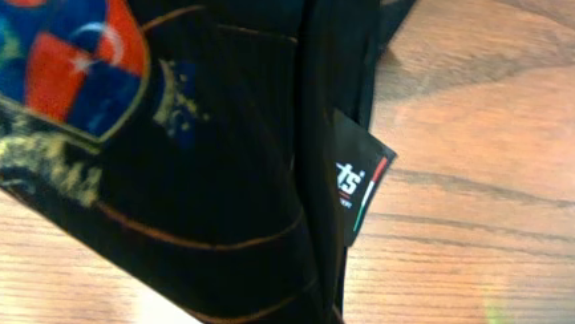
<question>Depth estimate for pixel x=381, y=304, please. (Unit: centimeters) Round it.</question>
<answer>21 cm</answer>
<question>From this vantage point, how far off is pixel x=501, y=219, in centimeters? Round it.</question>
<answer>17 cm</answer>
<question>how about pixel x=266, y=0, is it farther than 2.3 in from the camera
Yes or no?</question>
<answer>yes</answer>
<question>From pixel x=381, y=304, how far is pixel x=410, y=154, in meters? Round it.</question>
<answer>0.09 m</answer>
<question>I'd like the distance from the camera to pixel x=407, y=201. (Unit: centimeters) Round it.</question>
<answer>17 cm</answer>
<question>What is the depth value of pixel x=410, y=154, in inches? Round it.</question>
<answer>6 in</answer>
